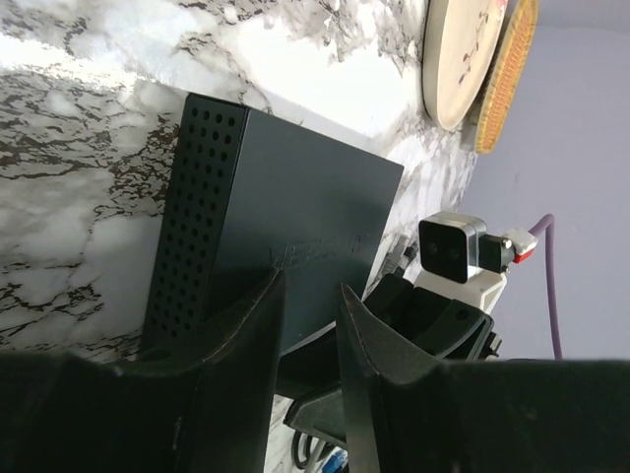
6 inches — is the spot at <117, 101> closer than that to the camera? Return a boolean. True
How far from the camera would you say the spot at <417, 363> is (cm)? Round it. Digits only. 7
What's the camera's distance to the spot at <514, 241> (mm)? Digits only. 270
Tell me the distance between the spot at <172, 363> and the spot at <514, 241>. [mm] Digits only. 261
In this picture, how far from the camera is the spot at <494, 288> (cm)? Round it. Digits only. 26
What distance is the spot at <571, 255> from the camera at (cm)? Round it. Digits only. 65
